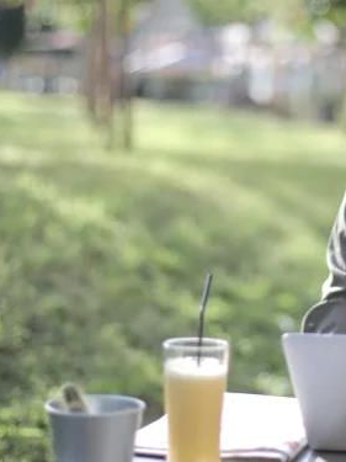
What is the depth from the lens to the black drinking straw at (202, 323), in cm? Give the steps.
Edge pixels: (209, 272), (197, 362)
Physical size parallel to the image plane ~ 10.8 cm
Size in pixels = sqrt((209 - 197)**2 + (362 - 272)**2) = 91 px
Focal length ~ 1360 px
Distance = focal length * physical size / size in pixels = 1360 * 10.8 / 91 = 161.4 cm
